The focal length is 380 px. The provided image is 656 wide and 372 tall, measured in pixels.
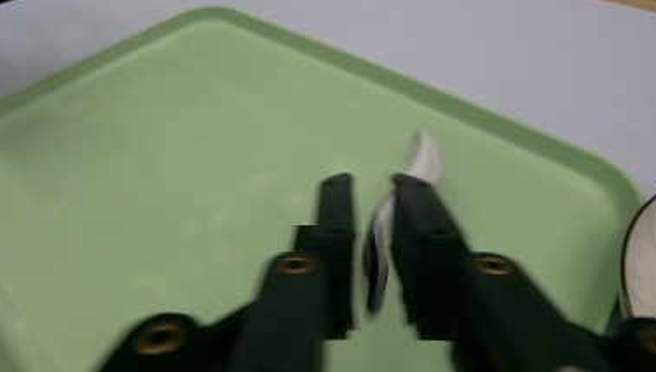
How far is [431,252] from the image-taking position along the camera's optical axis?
0.075 m

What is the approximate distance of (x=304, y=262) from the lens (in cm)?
7.3

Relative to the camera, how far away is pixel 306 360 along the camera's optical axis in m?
0.050

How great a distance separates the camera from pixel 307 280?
6.8 centimetres

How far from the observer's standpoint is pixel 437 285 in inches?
3.01

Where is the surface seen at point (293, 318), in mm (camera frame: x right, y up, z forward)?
(-5, -20, 58)

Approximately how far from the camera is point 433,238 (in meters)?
0.075

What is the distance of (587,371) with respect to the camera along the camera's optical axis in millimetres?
46

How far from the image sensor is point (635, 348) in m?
0.054

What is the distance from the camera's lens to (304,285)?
0.217 ft
